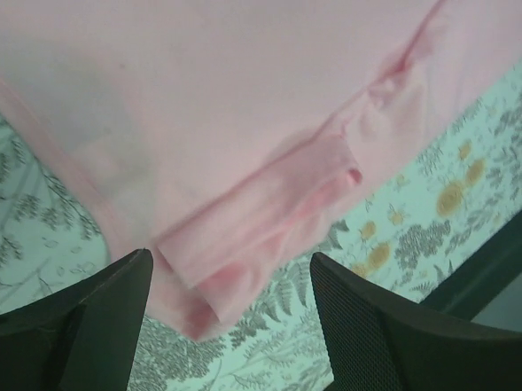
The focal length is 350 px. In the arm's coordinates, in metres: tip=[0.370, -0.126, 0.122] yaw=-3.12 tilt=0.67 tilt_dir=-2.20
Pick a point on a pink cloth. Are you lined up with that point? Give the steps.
Pink cloth: at (215, 129)
Going straight down, the gripper lands at: (164, 192)
Gap right in the picture ≈ 0.039 m
Gap up in the picture ≈ 0.041 m
Picture right, in the arm's axes = (cos(yaw), sin(yaw)) = (cos(-3.12), sin(-3.12)) = (-1.000, -0.022)
Picture up, in the arm's axes = (-sin(yaw), cos(yaw)) = (0.022, -1.000)
Move = gap right × picture right + gap up × picture up = 0.039 × (-1.000, -0.022) + 0.041 × (0.022, -1.000) = (-0.038, -0.042) m
Goal = tip + move = (0.370, -0.126) + (-0.038, -0.042) = (0.332, -0.168) m
Distance to move = √((-0.038)² + (-0.042)²) = 0.057 m
Lined up (within 0.02 m)? 0.057 ≥ 0.02, so no
